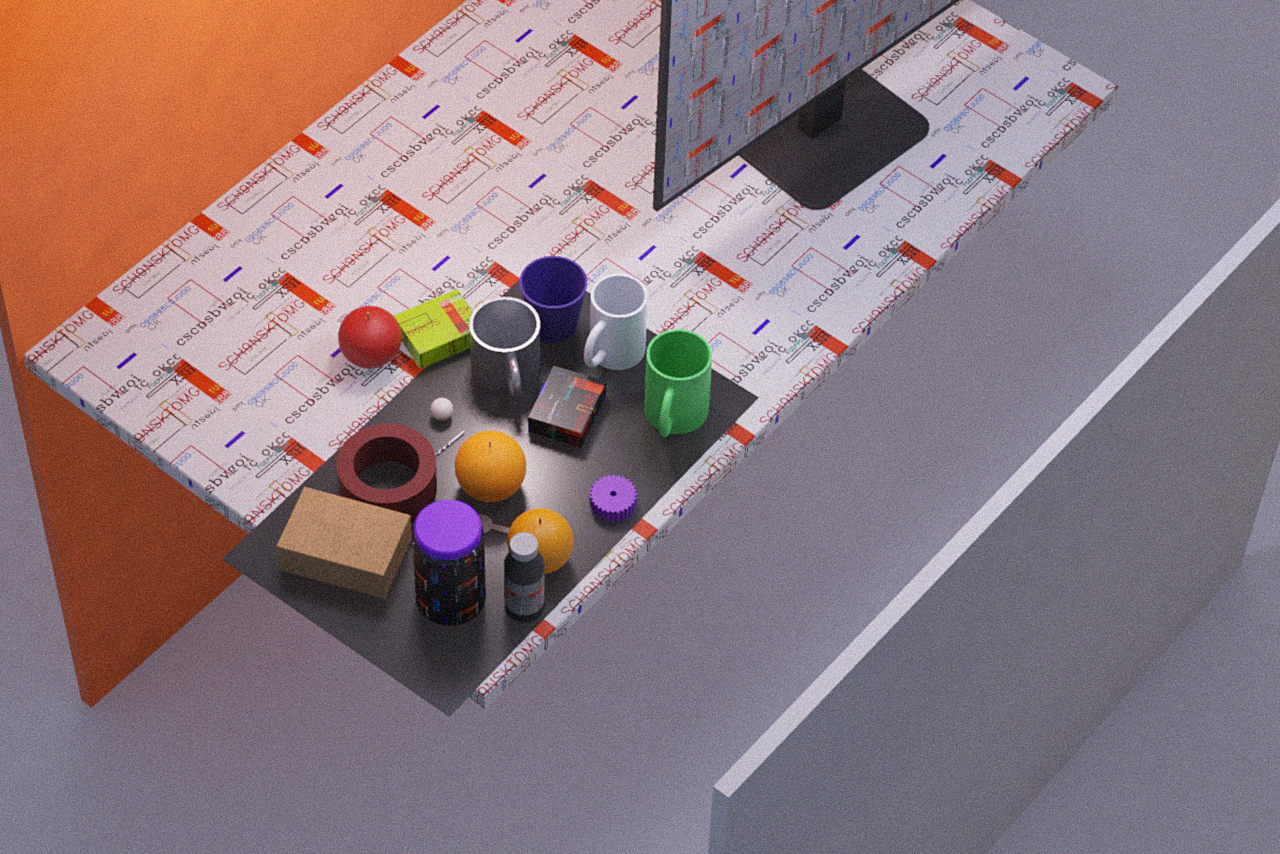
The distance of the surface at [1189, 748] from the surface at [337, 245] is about 4.6 feet.
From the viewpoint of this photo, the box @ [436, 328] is 12.2 feet away.
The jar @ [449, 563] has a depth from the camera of 11.2 feet.
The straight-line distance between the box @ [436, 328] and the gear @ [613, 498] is 1.0 feet.
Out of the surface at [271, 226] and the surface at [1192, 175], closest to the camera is the surface at [271, 226].
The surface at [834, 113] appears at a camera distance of 13.0 feet.
